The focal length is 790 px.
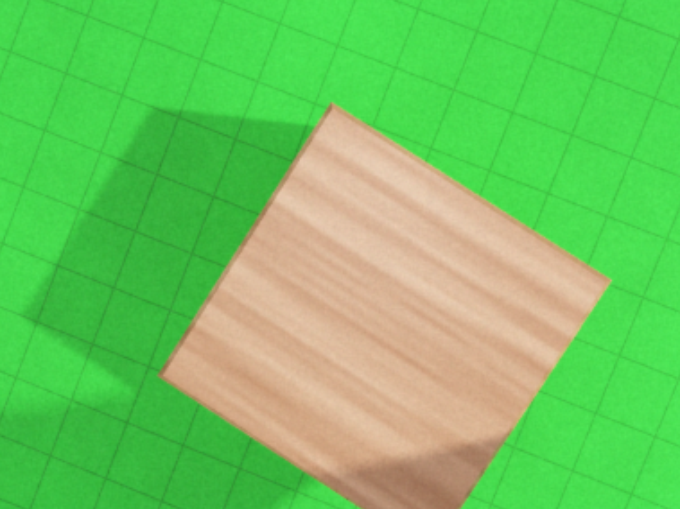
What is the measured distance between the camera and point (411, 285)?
0.107 m

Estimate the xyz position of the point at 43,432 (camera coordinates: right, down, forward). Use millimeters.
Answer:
(-58, 35, 157)

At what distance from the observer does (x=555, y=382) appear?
0.151 m

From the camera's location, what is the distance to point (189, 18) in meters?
0.150

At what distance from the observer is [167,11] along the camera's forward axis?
5.90 inches

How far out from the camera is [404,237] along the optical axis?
0.106m

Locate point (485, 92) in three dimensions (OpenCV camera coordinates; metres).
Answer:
(0.027, -0.031, 0.148)

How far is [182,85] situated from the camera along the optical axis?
151 millimetres

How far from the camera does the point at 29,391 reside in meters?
0.157

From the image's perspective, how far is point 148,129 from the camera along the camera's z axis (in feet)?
0.498

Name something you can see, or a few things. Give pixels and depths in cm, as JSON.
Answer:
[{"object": "block", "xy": [383, 327], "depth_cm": 10.7}]
